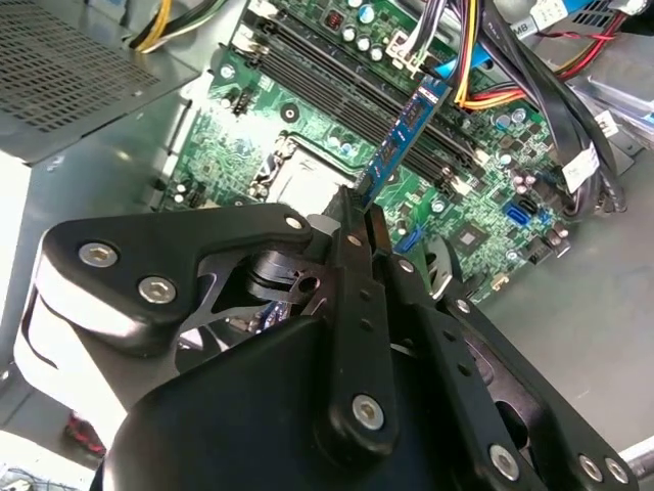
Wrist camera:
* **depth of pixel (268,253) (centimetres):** 11.2
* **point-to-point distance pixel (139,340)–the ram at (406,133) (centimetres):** 12.1
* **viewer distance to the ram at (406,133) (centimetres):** 15.5
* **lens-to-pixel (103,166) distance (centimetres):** 17.9
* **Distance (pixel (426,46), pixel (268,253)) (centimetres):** 13.9
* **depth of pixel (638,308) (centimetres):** 20.5
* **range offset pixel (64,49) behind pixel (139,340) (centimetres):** 11.6
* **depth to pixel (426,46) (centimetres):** 19.0
